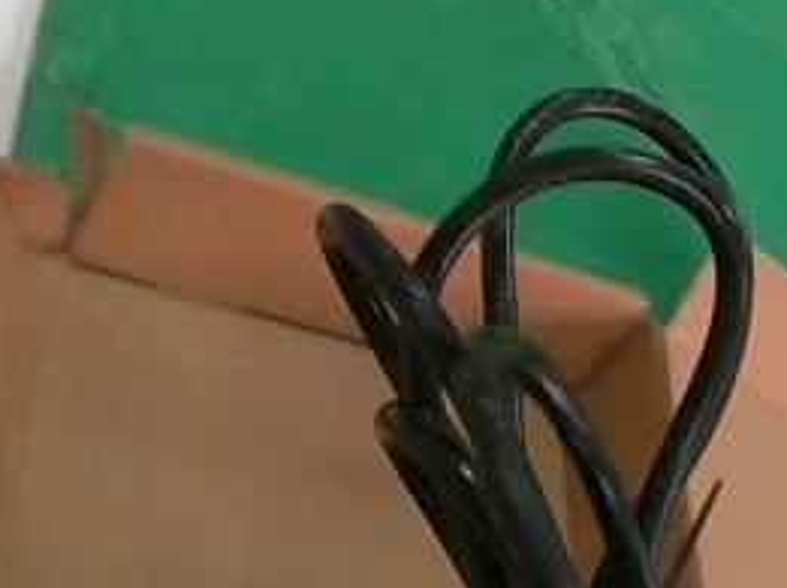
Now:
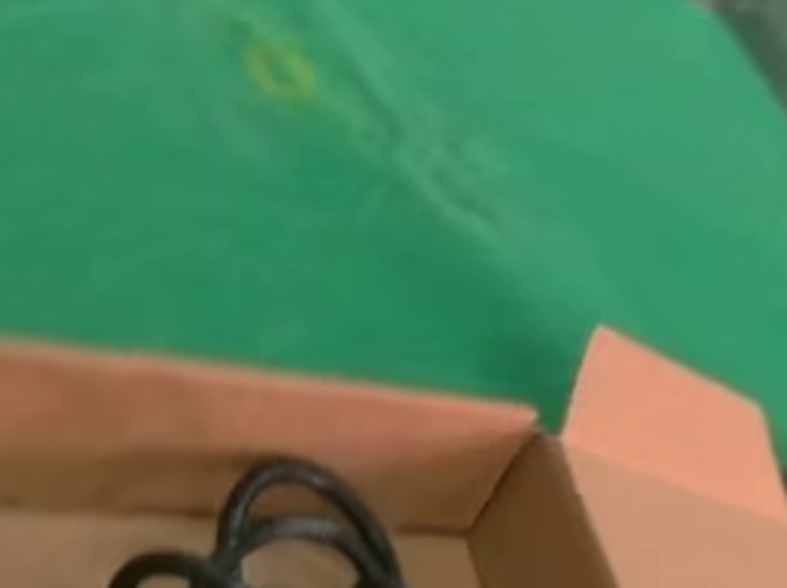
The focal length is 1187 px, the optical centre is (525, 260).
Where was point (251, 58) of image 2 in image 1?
out of view
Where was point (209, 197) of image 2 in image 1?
[388, 32]
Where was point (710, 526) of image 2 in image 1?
out of view
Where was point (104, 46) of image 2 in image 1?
out of view
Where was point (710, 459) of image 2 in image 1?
out of view
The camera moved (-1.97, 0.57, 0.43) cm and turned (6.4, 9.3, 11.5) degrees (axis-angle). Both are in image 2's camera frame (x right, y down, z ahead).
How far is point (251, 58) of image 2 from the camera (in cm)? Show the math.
Match in image 1: out of view, so can't triangulate
Estimated depth ≈ 52.6 cm
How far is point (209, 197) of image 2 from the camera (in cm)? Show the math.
Match in image 1: (388, 32)
Lens distortion: small
Without the rotation = (388, 32) rotated by (-6.4, -9.3, -11.5) degrees = (161, 213)
Parallax in x = 161 - 209 = -48 px
Pixels from centre = 161 - 525 = -364 px
Depth = (focal length × move right - pixels from centre × move ahead) / parallax = (1187 × (-1.97) - (-364) × 0.43) / (-48) = (-2338.39 - (-156.52)) / (-48) = -2181.87 / (-48) = 45.5 cm
